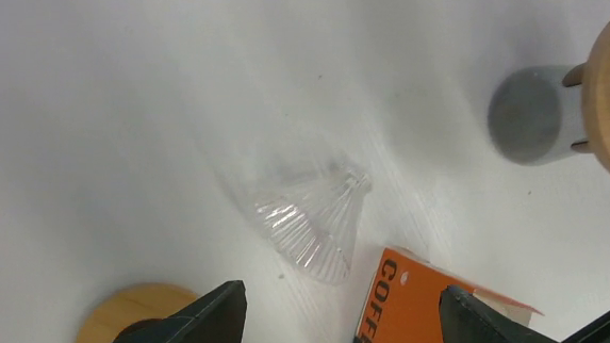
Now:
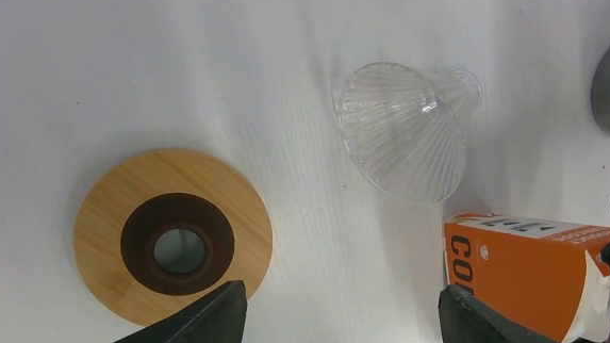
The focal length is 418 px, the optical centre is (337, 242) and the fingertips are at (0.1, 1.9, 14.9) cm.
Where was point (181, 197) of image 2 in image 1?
[145, 322]
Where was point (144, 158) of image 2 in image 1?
[111, 300]
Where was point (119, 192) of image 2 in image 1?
[98, 329]
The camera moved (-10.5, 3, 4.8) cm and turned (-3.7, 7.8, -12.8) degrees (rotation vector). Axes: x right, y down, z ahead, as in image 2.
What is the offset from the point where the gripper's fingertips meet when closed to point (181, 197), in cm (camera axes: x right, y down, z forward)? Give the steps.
Match in image 1: (145, 322)
Lens distortion: small
With the camera's turn undone = (145, 322) rotated by (3.7, -7.8, 12.8) degrees = (62, 246)
Parallax in x = 62 - 181 = -119 px
Pixels from centre = 62 - 337 = -275 px
Depth = (focal length × move right - pixels from centre × move ahead) / parallax = (418 × (-10.5) - (-275) × 4.8) / (-119) = (-4389 - (-1320)) / (-119) = -3069 / (-119) = 25.8 cm
Right of the camera = (x - centre x) × depth / focal length = (181 - 337) × 25.8 / 418 = -9.6 cm
Down from the camera = (y - centre y) × depth / focal length = (197 - 242) × 25.8 / 418 = -2.8 cm
Offset = (right, down, depth) - fingertips = (-9.6, -2.8, 25.8) - (0.1, 1.9, 14.9) = (-9.7, -4.7, 10.9) cm
Is that point where the fingertips would close? no
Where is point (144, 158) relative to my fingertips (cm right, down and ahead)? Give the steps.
Match in image 1: (111, 300)
Lens distortion: small
With the camera's turn undone = (111, 300) rotated by (3.7, -7.8, 12.8) degrees = (27, 214)
Parallax in x = 27 - 144 = -117 px
Pixels from centre = 27 - 337 = -310 px
Depth = (focal length × move right - pixels from centre × move ahead) / parallax = (418 × (-10.5) - (-310) × 4.8) / (-117) = (-4389 - (-1488)) / (-117) = -2901 / (-117) = 24.8 cm
Right of the camera ≈ -11.6 cm
Down from the camera ≈ -5.0 cm
Offset = (right, down, depth) - fingertips = (-11.6, -5.0, 24.8) - (0.1, 1.9, 14.9) = (-11.7, -6.9, 9.9) cm
Is that point where the fingertips would close? no
